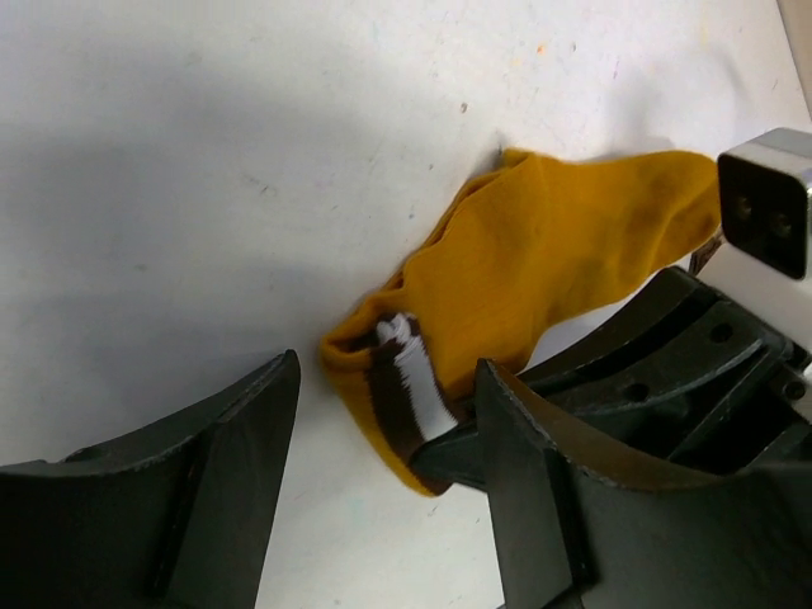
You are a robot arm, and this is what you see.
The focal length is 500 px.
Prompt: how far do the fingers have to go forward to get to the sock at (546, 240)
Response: About 74 mm.

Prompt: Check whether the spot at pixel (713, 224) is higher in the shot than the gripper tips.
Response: Yes.

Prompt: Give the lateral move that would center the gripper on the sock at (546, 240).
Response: 64 mm right.

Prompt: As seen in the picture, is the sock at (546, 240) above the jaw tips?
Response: Yes.

